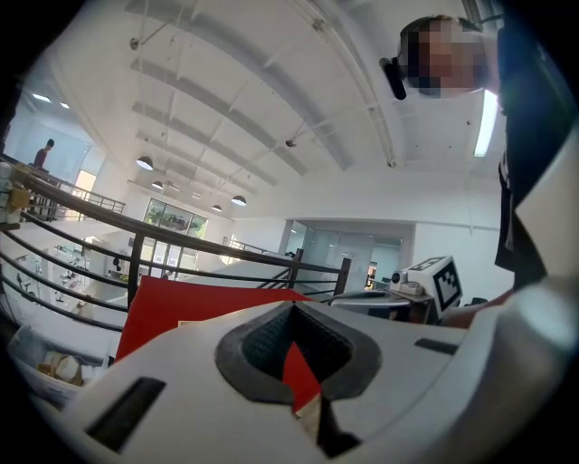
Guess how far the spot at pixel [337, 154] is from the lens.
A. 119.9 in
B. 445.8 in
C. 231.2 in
A
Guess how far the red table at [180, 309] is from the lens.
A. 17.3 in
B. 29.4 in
A
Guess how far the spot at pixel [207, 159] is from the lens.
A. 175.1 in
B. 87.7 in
A
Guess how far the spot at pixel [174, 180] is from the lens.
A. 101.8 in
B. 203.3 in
B
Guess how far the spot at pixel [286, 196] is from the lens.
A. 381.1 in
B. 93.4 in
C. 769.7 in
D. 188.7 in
D
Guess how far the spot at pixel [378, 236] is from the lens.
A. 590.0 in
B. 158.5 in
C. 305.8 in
B
